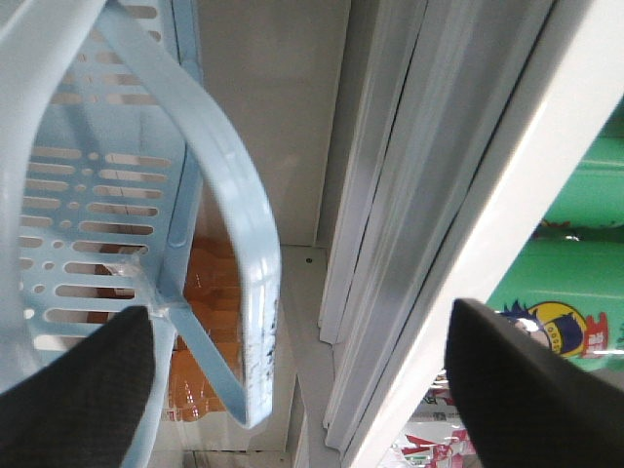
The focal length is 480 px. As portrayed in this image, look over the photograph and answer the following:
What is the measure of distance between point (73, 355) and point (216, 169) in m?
0.051

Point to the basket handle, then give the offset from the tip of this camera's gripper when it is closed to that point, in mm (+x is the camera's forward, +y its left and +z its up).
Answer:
[259, 255], offset (3, 10, 20)

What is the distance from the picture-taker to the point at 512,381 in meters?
0.091

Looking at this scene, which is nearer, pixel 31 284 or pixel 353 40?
pixel 31 284

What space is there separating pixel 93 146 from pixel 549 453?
0.367 meters

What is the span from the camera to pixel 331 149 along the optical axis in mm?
591

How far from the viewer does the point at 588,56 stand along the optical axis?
0.101 meters

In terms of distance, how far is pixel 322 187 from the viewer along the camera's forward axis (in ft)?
2.087

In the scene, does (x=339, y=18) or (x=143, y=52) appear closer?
(x=143, y=52)

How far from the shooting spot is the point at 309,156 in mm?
609

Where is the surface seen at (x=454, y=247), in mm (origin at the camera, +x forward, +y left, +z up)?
(152, -49, -10)

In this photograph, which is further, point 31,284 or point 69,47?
point 31,284

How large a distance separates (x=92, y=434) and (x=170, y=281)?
0.704 feet

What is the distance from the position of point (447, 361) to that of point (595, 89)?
0.072m

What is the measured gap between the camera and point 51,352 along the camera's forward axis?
0.848 ft

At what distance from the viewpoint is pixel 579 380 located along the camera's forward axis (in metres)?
0.082

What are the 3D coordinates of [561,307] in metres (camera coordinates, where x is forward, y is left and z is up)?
(0.238, -0.128, -0.045)

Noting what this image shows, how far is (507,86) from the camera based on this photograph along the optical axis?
0.123 m
